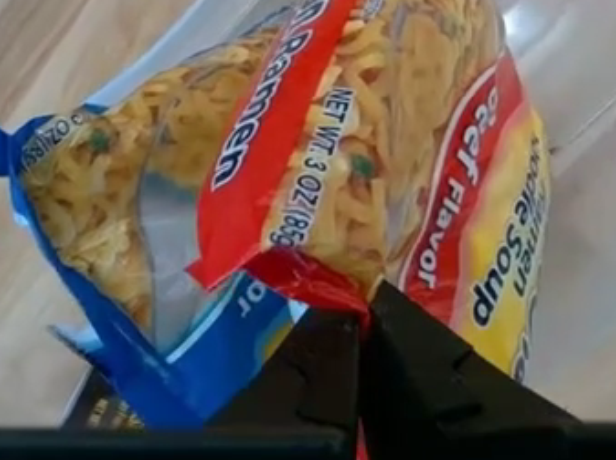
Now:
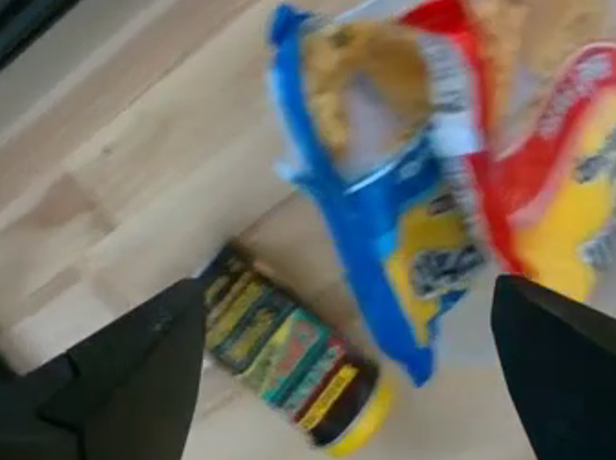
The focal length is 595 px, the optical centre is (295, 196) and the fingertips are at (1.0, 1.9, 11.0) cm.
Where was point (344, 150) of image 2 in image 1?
[150, 303]
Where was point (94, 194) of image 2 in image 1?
out of view
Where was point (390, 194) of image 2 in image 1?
[234, 333]
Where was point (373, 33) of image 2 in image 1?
[153, 112]
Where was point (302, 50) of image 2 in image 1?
[43, 179]
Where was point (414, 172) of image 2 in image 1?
[261, 291]
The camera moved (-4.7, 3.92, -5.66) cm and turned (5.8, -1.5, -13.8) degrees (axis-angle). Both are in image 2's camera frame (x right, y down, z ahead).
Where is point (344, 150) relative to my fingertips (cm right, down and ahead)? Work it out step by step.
In image 1: (150, 303)
Lens distortion: small
Corrected for the turn = (150, 303) rotated by (-5.8, 1.5, 13.8) degrees = (135, 328)
Disparity in x = 135 - 344 = -209 px
Pixels from centre = 135 - 295 = -160 px
Depth = (focal length * move right - pixels from centre * move ahead) / disparity = (595 * (-4.7) - (-160) * (-5.66)) / (-209) = (-2796.5 - 905.6) / (-209) = -3702.1 / (-209) = 17.7 cm
Right of the camera = (x - centre x) * depth / focal length = (344 - 295) * 17.7 / 595 = 1.5 cm
Down from the camera = (y - centre y) * depth / focal length = (150 - 196) * 17.7 / 595 = -1.4 cm
Offset = (right, down, depth) - fingertips = (1.5, -1.4, 17.7) - (1.0, 1.9, 11.0) = (0.5, -3.3, 6.7) cm
Would the fingertips close on that exact spot? no
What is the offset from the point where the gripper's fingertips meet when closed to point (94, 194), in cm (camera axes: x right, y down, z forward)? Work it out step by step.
In image 1: out of view, so can't triangulate
Estimated depth ≈ 30.0 cm
Right of the camera = (x - centre x) * depth / focal length = (94 - 295) * 30.0 / 595 = -10.1 cm
Down from the camera = (y - centre y) * depth / focal length = (194 - 196) * 30.0 / 595 = -0.1 cm
Offset = (right, down, depth) - fingertips = (-10.1, -0.1, 30.0) - (1.0, 1.9, 11.0) = (-11.1, -2.0, 19.0) cm
Would the fingertips close on that exact spot? no
